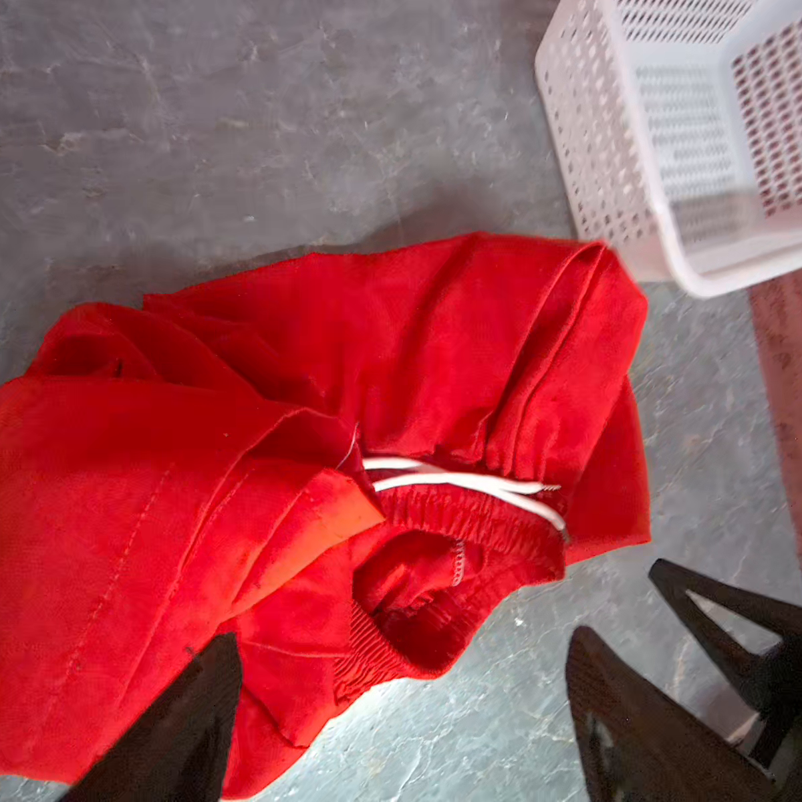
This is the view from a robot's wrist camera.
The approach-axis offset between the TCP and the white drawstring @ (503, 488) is 15.8 cm.
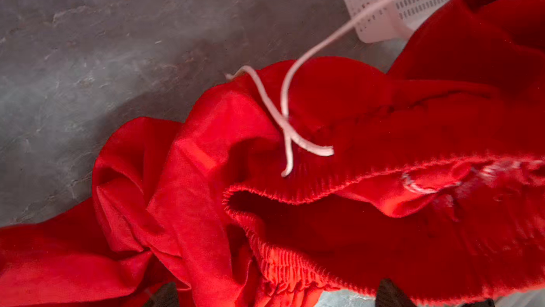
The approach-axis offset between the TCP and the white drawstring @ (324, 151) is 6.4 cm.
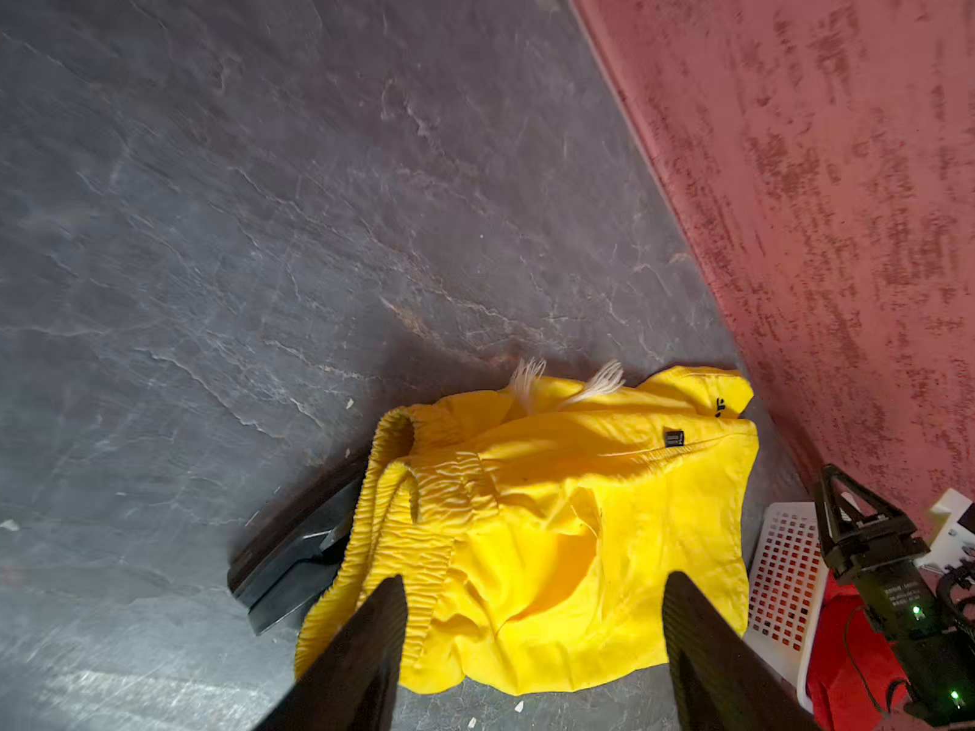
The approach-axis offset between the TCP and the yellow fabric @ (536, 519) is 11.3 cm.
